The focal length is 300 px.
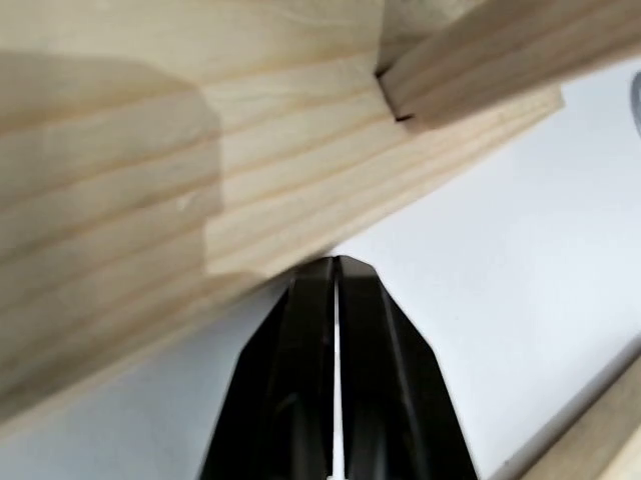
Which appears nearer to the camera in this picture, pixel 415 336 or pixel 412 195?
pixel 415 336

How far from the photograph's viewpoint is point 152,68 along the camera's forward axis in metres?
0.071

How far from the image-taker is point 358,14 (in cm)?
9.3

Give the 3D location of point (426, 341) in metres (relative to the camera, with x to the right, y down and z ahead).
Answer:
(0.022, 0.019, 0.065)

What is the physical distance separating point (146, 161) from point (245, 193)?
23mm

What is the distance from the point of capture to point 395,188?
0.318 ft

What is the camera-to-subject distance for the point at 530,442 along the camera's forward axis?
12.5 cm

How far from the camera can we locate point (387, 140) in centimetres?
9.7

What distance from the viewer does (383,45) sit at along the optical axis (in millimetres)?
96

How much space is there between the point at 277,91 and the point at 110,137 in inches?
1.69

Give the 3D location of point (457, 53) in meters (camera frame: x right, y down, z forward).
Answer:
(0.032, -0.049, 0.074)

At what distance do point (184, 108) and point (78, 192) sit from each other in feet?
0.100

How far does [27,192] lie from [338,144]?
74 mm

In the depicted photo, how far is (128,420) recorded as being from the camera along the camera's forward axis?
7.6 cm

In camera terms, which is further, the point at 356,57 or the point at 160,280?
the point at 356,57

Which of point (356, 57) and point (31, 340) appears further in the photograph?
point (356, 57)

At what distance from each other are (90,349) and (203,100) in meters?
0.064

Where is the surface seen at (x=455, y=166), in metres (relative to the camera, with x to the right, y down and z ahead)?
(0.048, -0.032, 0.112)

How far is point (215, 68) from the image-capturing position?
0.077m

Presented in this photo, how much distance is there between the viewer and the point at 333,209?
0.088 m

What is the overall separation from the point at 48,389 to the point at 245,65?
0.091 metres
